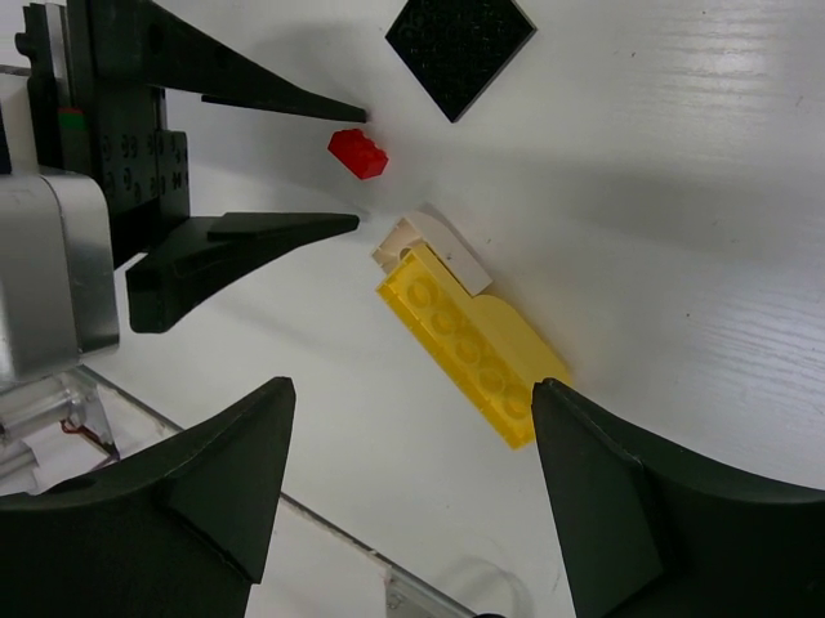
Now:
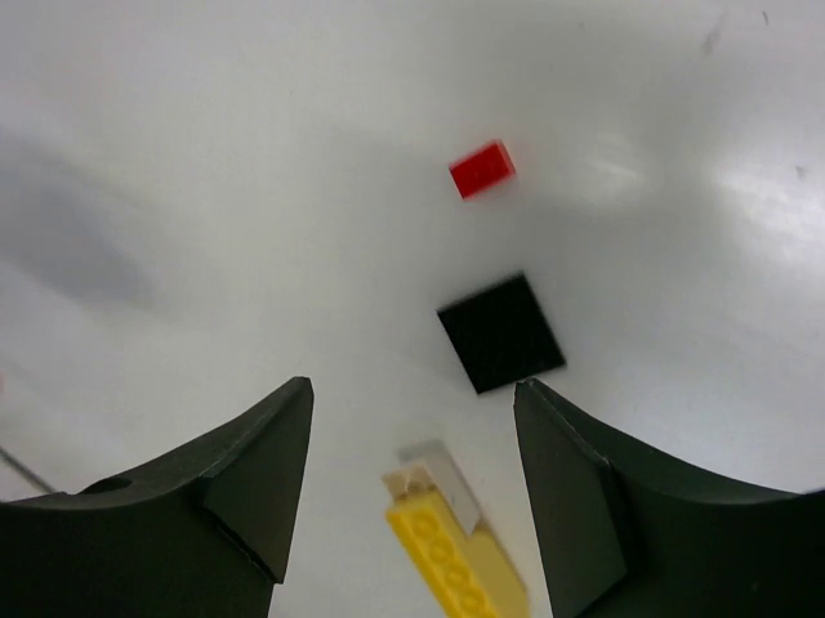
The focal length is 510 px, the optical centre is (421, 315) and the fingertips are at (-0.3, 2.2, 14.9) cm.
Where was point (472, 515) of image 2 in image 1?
[479, 277]
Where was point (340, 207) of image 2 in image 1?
out of view
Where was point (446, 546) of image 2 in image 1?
[451, 312]
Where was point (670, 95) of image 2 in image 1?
out of view
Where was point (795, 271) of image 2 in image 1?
out of view
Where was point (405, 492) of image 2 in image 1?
[397, 262]
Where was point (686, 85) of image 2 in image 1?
out of view
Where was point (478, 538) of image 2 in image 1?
[489, 299]
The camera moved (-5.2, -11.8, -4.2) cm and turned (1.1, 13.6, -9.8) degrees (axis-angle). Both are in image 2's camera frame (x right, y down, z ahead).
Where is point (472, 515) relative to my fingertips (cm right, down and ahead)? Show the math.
Match in image 1: (479, 277)
Lens distortion: small
Without the rotation = (479, 277) rotated by (-1.1, -13.6, 9.8) degrees = (363, 287)
Shift in y = 287 - 515 = -228 px
Pixels from centre = 287 - 315 = -28 px
Depth = (focal length * move down - pixels from centre * move ahead) / shift = (510 * (-11.8) - (-28) * (-4.2)) / (-228) = (-6018 - 117.6) / (-228) = -6135.6 / (-228) = 26.9 cm
Right of the camera ~ 2.7 cm
Down from the camera ~ 10.7 cm
From the fingertips = (right, down, depth) - fingertips = (2.7, 10.7, 26.9) - (-0.3, 2.2, 14.9) = (3.0, 8.5, 12.0) cm
Between the fingers? no
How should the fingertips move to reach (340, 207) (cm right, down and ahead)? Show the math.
Match in image 1: out of view, so can't triangulate
Depth by eye ~ 26.2 cm
Right of the camera = (x - centre x) * depth / focal length = (340 - 421) * 26.2 / 510 = -4.2 cm
Down from the camera = (y - centre y) * depth / focal length = (207 - 315) * 26.2 / 510 = -5.5 cm
From the fingertips = (right, down, depth) - fingertips = (-4.2, -5.5, 26.2) - (-0.3, 2.2, 14.9) = (-3.9, -7.7, 11.3) cm
Between the fingers? no
